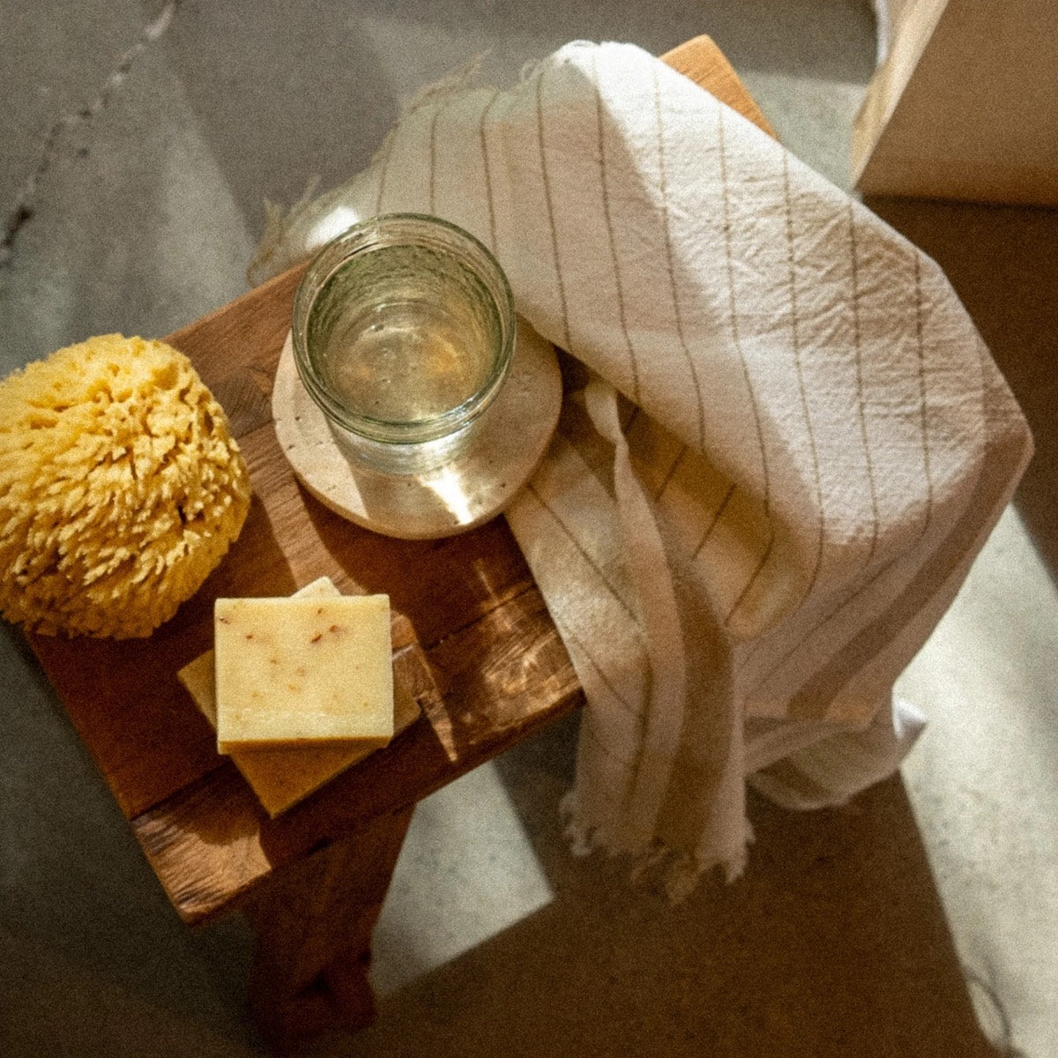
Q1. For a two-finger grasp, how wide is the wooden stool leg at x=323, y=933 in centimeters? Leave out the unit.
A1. 5.8

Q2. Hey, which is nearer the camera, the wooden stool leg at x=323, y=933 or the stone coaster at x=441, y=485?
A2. stone coaster

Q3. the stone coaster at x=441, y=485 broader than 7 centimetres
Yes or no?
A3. Yes

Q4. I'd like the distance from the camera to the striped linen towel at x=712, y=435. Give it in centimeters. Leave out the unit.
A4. 66.1

